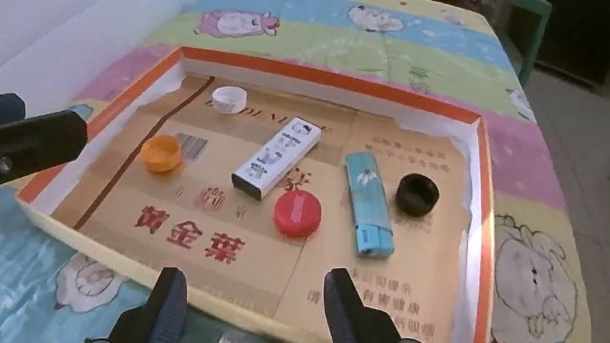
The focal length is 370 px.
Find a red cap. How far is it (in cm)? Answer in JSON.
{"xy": [296, 209], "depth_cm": 23.1}
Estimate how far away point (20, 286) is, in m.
0.205
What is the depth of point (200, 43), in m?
0.440
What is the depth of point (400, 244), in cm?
22.7
